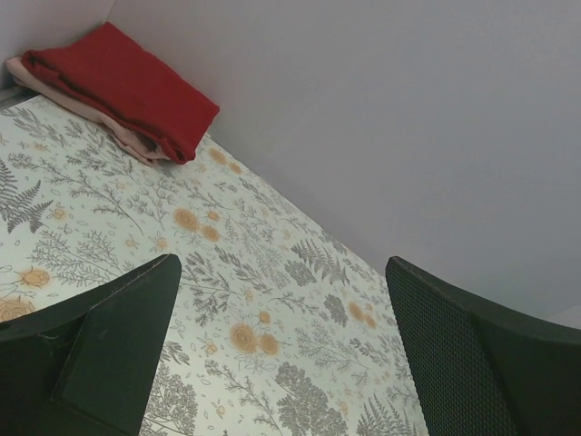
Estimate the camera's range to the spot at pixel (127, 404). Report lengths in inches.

Close to 4in.

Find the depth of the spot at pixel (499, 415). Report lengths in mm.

72mm, roughly.

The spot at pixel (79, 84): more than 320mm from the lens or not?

yep

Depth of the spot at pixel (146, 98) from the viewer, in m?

Somewhere near 0.53m.

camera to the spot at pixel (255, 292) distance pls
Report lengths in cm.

51cm or so.

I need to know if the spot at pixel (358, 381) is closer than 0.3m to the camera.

nope

